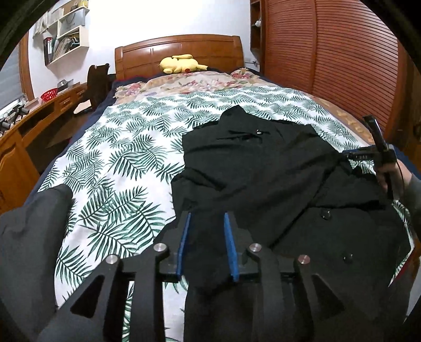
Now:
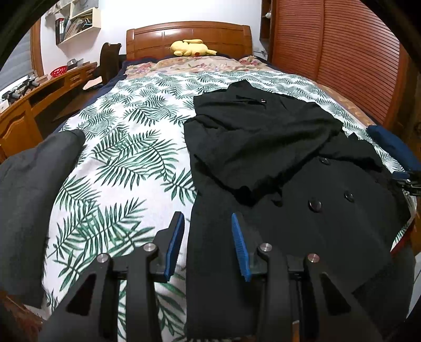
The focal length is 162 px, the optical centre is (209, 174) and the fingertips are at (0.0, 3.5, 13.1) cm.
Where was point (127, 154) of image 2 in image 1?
[115, 220]
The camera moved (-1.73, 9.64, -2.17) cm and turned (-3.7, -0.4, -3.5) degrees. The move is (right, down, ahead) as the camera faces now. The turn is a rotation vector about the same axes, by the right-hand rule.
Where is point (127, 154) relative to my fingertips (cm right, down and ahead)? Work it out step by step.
Same point in image 1: (115, 220)
Lens distortion: too large to triangulate
Estimated depth ≈ 28.4 cm
Right of the camera ≈ -15.8 cm
Down from the camera ≈ -3.9 cm
Offset = (right, down, depth) - fingertips = (-15.8, -3.9, 28.4) - (0.0, 3.5, 13.1) = (-15.8, -7.4, 15.3) cm
Would the fingertips close on that exact spot? no
